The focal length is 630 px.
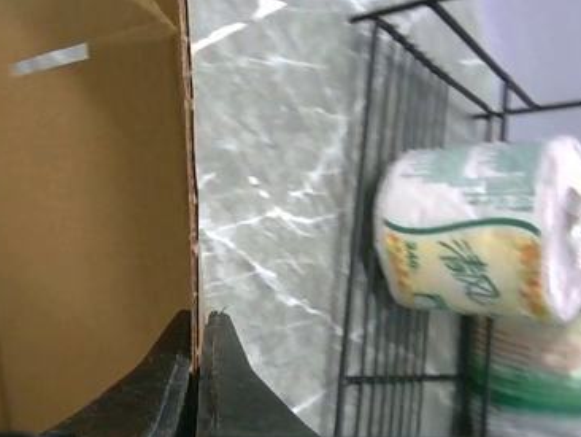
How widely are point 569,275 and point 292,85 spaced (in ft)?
0.586

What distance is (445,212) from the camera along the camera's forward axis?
0.346 m

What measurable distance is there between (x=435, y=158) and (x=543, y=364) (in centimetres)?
18.7

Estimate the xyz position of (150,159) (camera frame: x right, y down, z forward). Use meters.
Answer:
(-0.036, -0.015, 0.158)

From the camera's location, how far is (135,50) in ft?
0.514

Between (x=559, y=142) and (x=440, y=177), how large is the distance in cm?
6.2

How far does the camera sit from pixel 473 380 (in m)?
0.504

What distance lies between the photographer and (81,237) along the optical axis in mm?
175

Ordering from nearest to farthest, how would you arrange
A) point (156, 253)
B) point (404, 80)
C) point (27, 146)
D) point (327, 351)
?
1. point (156, 253)
2. point (27, 146)
3. point (327, 351)
4. point (404, 80)

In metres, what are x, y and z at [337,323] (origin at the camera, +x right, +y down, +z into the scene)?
(0.027, 0.062, 0.369)

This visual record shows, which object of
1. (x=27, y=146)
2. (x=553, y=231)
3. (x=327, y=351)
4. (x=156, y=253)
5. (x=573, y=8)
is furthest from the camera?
(x=573, y=8)

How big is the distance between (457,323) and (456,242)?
189 mm

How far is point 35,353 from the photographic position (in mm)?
192

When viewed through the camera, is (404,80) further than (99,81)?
Yes

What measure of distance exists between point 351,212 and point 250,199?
0.095 meters

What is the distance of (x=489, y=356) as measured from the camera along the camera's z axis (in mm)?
487

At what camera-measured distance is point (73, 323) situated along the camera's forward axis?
0.592 ft

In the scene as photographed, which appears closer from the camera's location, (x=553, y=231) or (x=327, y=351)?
(x=553, y=231)

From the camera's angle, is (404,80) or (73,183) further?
(404,80)

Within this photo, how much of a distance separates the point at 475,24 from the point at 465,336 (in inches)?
10.21

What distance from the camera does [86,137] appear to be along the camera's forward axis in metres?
0.169

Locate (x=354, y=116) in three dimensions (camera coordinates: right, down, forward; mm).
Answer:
(38, -62, 390)

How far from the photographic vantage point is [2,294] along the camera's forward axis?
0.197m
